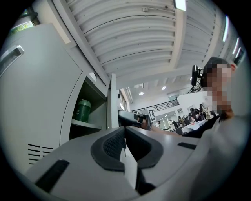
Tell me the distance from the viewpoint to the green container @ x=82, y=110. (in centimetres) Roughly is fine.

Around 29 centimetres

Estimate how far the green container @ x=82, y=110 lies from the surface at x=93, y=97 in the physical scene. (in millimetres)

Around 155 millimetres

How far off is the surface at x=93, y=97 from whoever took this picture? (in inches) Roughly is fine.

Around 17 inches

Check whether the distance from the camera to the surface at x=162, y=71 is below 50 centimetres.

No

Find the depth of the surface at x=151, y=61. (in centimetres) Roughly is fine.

Around 126 centimetres

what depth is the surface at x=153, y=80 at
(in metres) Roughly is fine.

Around 1.46 metres

